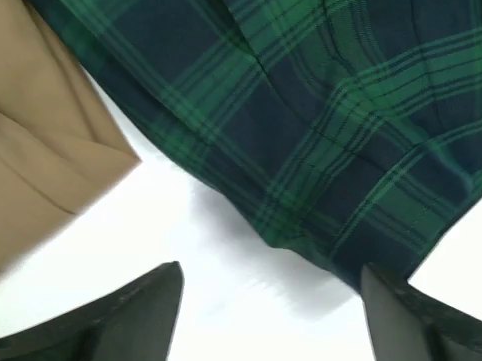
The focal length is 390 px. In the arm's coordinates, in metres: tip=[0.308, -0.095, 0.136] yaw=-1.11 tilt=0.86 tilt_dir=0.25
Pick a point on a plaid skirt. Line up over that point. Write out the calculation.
Plaid skirt: at (353, 112)
Spot straight below the gripper: (234, 241)
Gap right in the picture ≈ 0.066 m
Gap up in the picture ≈ 0.080 m
Picture right, in the arm's axes = (cos(yaw), sin(yaw)) = (cos(-1.11), sin(-1.11)) = (0.445, -0.896)
Picture up, in the arm's axes = (-sin(yaw), cos(yaw)) = (0.896, 0.445)
Move = gap right × picture right + gap up × picture up = 0.066 × (0.445, -0.896) + 0.080 × (0.896, 0.445) = (0.101, -0.024) m
New position = tip + move = (0.308, -0.095) + (0.101, -0.024) = (0.409, -0.119) m
Distance to move = √(0.101² + (-0.024)²) = 0.104 m
Already lined up (within 0.02 m)? 0.104 ≥ 0.02, so no
